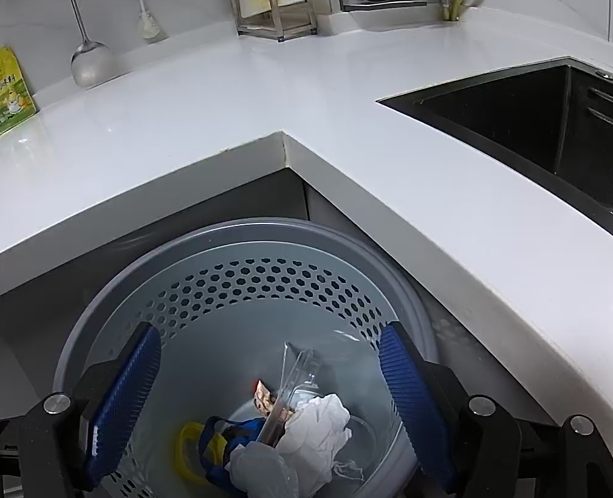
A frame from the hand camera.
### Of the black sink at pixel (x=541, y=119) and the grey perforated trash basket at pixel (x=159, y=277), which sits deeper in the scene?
The black sink

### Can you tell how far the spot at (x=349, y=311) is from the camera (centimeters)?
32.0 cm

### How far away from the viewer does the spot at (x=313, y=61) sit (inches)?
18.1 in

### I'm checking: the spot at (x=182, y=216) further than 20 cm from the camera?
Yes

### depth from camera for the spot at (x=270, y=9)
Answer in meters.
0.591 m

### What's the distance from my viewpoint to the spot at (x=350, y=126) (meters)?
0.287 m

